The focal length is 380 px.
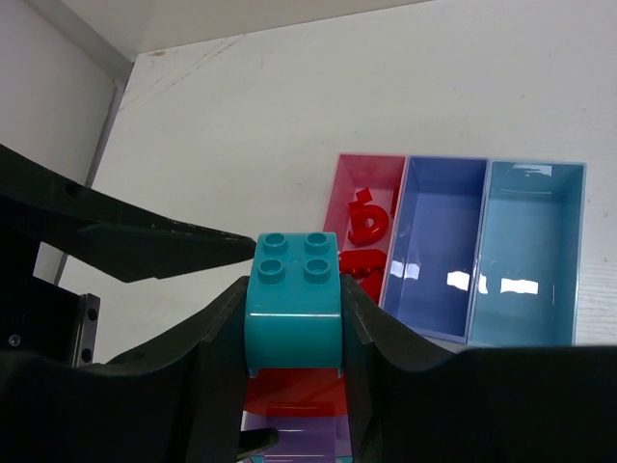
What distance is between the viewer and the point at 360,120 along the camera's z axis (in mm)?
492

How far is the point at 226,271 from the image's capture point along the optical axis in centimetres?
49.6

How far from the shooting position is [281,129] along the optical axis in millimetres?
536

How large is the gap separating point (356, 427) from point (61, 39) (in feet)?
2.77

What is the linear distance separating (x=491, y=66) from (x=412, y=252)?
24.6cm

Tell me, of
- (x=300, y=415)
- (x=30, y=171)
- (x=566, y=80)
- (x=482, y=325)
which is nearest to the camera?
(x=30, y=171)

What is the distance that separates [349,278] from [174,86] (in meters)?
0.63

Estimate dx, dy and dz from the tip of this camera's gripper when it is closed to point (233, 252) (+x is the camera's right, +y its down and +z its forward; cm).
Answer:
(-3.2, -1.1, 3.5)

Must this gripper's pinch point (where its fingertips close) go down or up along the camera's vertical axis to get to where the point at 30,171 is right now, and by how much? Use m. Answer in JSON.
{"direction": "up", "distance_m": 0.043}

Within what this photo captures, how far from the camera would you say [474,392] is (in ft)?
0.11

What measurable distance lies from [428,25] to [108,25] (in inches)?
21.17

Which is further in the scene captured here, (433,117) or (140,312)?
(140,312)

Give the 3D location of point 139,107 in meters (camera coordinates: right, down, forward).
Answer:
(-0.303, -0.224, 0.669)

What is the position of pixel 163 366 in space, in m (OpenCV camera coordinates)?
(-0.024, 0.022, 0.063)

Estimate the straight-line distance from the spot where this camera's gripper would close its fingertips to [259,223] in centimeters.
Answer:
35.7

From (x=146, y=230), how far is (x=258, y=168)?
0.38m

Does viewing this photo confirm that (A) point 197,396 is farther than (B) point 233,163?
No

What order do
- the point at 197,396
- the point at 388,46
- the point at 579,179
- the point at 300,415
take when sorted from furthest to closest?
the point at 388,46 > the point at 579,179 > the point at 300,415 > the point at 197,396

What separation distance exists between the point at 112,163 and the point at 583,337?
69.7 centimetres

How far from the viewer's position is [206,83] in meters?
0.62

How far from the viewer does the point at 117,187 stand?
62.5cm

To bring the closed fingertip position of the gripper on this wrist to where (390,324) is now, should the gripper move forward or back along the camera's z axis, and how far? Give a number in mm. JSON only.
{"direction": "back", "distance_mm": 56}

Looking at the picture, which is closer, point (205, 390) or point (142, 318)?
point (205, 390)

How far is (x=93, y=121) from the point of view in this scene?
755 millimetres

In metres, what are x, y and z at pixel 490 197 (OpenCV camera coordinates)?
(0.189, -0.039, 0.398)

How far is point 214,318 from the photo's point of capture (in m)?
0.10

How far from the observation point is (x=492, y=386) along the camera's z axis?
0.102 feet
